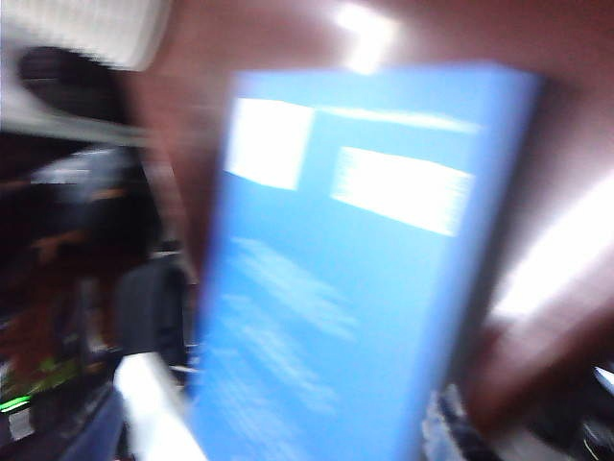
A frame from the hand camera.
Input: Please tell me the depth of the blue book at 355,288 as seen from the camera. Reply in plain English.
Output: Its depth is about 16.1 centimetres.
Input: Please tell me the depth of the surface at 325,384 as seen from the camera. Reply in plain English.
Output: Its depth is about 17.1 centimetres.
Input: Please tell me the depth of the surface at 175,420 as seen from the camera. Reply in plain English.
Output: Its depth is about 39.9 centimetres.
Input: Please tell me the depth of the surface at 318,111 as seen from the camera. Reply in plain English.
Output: Its depth is about 18.6 centimetres.
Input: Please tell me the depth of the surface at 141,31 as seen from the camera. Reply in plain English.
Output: Its depth is about 41.9 centimetres.
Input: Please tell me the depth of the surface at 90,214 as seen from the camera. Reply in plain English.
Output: Its depth is about 27.4 centimetres.
